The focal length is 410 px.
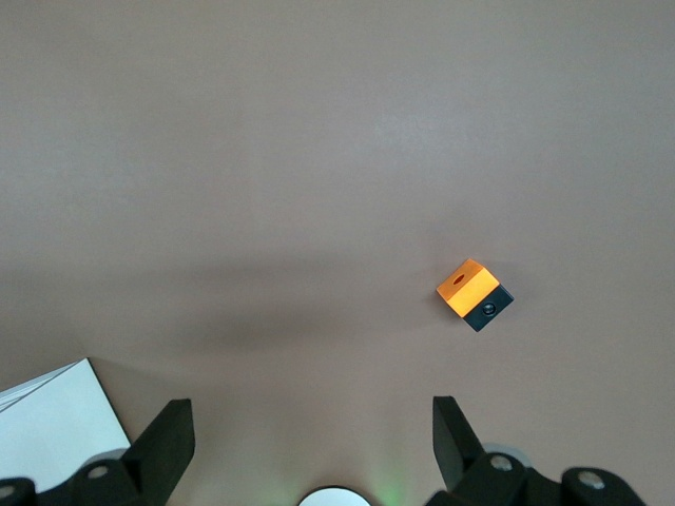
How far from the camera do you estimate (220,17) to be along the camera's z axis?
1.912ft

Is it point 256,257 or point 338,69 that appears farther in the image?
point 256,257

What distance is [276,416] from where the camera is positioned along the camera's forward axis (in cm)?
69.1

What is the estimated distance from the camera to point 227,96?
602 millimetres

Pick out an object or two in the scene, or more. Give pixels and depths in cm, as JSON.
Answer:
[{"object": "orange block", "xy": [468, 287], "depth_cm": 56.5}]

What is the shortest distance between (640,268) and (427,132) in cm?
39.6

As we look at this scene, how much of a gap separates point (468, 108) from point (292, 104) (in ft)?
0.850

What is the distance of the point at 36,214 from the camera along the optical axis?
0.640 meters

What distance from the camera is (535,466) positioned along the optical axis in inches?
27.35

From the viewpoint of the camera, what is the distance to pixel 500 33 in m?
0.576

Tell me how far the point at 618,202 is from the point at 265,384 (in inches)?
24.64

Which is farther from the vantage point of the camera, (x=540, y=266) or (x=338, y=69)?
(x=540, y=266)

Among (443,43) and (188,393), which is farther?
(188,393)

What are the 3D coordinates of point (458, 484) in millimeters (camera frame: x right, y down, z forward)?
(29, 56, 99)

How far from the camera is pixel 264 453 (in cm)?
70.4

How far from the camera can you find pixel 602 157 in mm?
603

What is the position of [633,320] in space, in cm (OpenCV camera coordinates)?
(46.8, 10.6, 64.5)

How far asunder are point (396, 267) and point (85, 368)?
0.530 m
